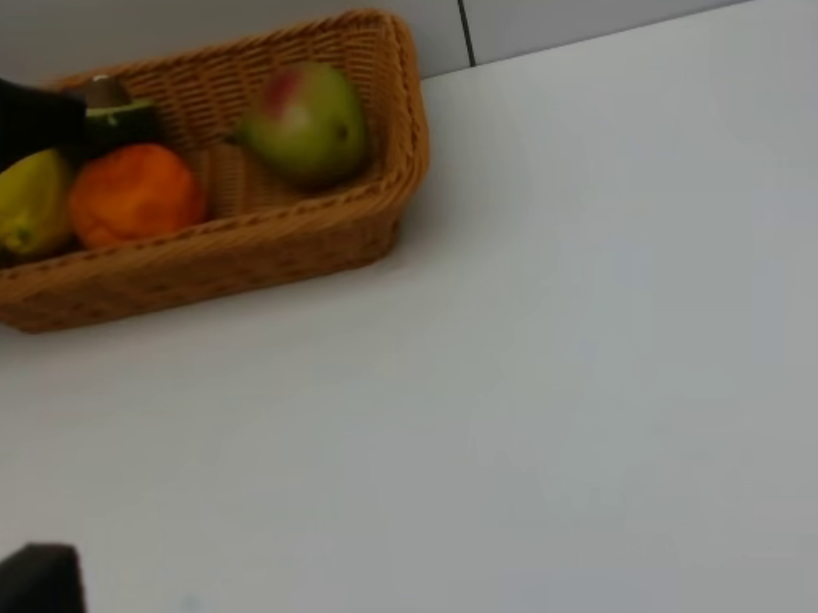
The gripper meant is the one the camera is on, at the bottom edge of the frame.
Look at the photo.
- the shallow orange-tan wicker basket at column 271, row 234 L/R of the gripper: left
